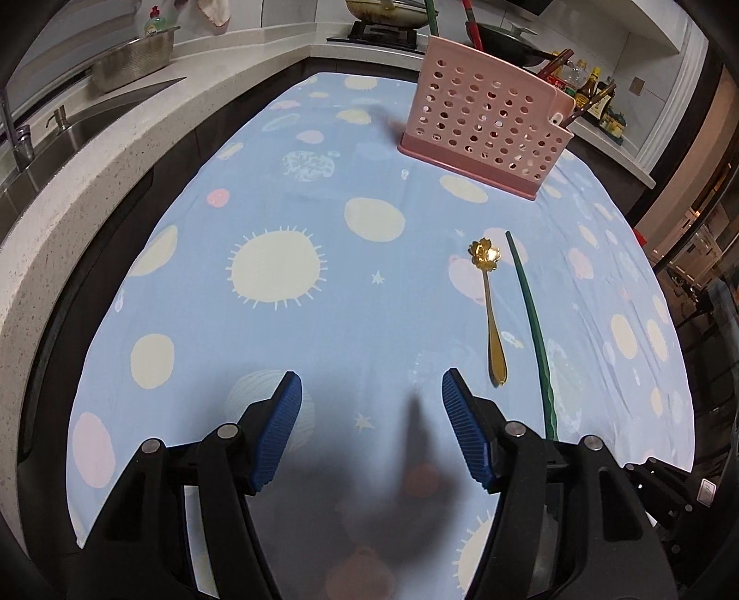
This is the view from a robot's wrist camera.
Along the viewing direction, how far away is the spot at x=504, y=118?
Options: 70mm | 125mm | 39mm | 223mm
223mm

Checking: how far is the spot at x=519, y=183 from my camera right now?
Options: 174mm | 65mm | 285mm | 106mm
285mm

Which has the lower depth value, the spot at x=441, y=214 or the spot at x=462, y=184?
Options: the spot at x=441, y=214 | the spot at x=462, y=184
the spot at x=441, y=214

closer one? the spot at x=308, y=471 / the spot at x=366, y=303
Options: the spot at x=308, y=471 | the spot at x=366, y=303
the spot at x=308, y=471

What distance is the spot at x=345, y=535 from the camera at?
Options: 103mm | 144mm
103mm

